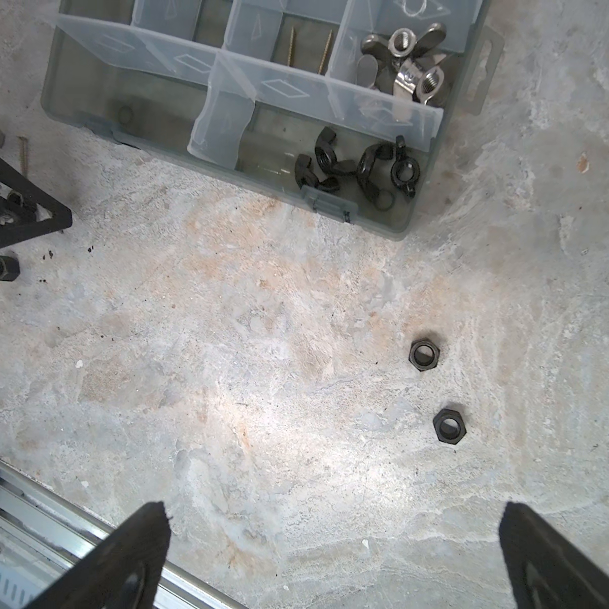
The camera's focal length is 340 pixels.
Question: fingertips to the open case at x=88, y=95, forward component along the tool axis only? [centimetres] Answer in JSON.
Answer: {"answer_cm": 28.3}

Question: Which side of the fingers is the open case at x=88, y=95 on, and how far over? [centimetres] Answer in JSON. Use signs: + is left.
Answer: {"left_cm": 20.2}

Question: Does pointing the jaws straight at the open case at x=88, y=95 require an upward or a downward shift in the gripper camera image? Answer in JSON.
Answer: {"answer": "up"}

